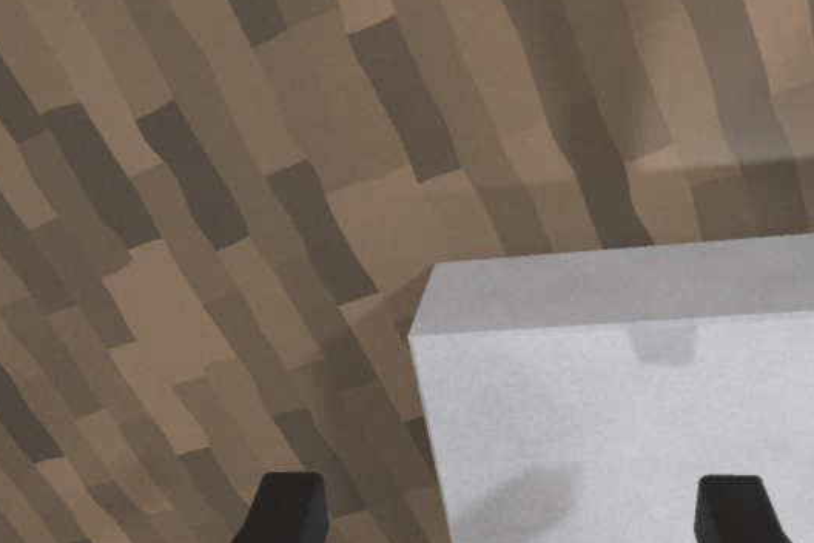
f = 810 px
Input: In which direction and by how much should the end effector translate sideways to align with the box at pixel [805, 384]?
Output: 4.6 centimeters right.
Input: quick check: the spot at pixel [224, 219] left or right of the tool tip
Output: Left.
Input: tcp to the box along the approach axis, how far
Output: 2.1 centimeters.
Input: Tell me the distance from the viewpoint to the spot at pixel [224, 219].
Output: 15.7 centimeters.
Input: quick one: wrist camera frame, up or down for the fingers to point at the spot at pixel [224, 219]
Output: Up.
